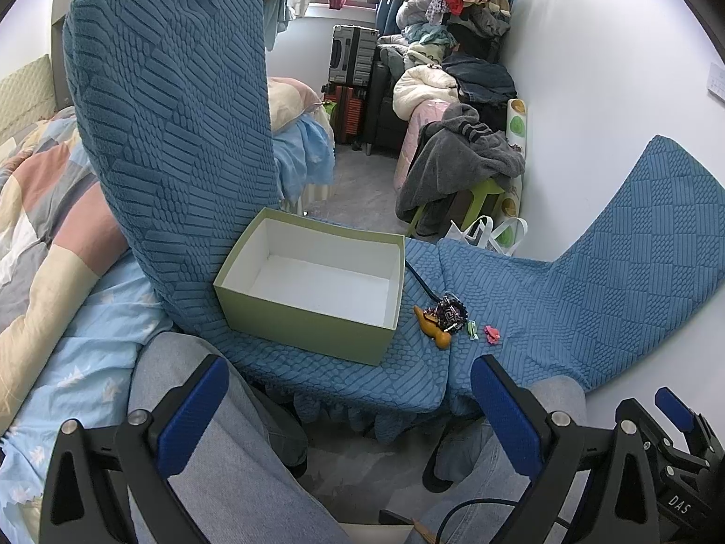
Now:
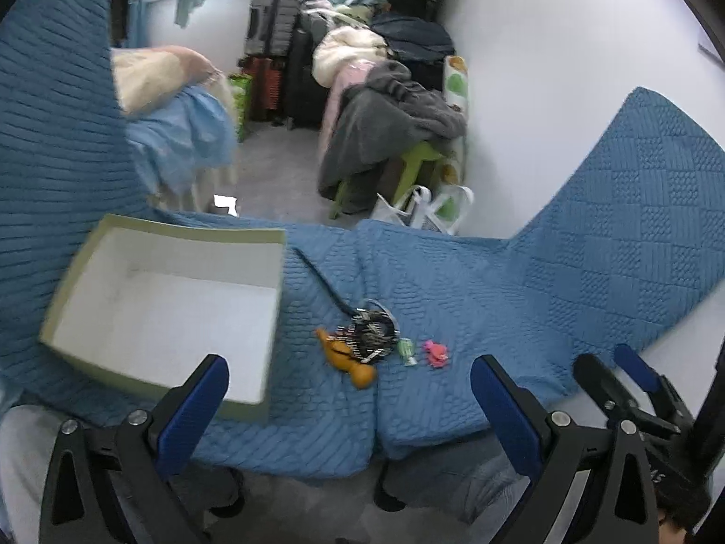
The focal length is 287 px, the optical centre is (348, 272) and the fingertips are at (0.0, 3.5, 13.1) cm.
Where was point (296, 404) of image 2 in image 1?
[396, 355]
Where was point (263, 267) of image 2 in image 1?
[381, 262]
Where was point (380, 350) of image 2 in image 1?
[456, 324]
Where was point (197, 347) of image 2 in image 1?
[328, 308]
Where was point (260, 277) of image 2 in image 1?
[379, 269]
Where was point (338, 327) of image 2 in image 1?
[428, 307]
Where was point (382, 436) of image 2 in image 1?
[452, 385]
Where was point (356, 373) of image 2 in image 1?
[439, 338]
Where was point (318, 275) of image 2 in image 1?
[414, 273]
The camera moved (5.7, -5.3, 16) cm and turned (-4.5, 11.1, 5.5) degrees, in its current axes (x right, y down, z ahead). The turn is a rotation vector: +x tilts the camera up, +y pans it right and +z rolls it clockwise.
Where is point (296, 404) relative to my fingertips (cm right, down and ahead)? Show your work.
Match in image 1: (396, 355)
Lens distortion: too large to triangulate
Depth ≈ 28.6 cm
Right of the camera ≈ -5.7 cm
Down from the camera ≈ 14.3 cm
Offset = (right, down, depth) - fingertips = (-5.7, 14.3, 28.6) - (0.0, 3.5, 13.1) = (-5.7, 10.8, 15.5) cm
If I closed now, would that point be between the fingertips? no
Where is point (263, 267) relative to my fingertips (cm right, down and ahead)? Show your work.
Match in image 1: (381, 262)
Lens distortion: small
Without the rotation = (381, 262) rotated by (4.5, -11.1, -5.5) degrees = (323, 239)
Disparity in x = 323 - 263 = 60 px
Pixels from centre = 323 - 348 = -25 px
Depth = (focal length × move right - pixels from centre × move ahead) / disparity = (287 × 5.7 - (-25) × 16) / 60 = (1635.9 - (-400)) / 60 = 2035.9 / 60 = 33.9 cm
Right of the camera ≈ -10.4 cm
Down from the camera ≈ -0.6 cm
Offset = (right, down, depth) - fingertips = (-10.4, -0.6, 33.9) - (0.0, 3.5, 13.1) = (-10.4, -4.1, 20.8) cm
If I closed now, would that point be between the fingertips? no
